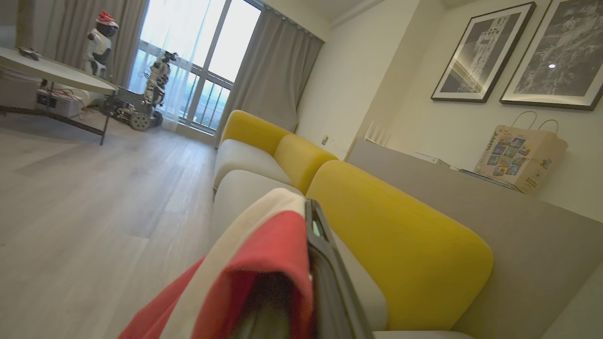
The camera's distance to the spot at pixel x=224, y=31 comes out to 3.32 m.
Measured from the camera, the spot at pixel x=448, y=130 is 1.60 m away.
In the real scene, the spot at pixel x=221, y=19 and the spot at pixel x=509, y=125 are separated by 3.53 m, point to point.
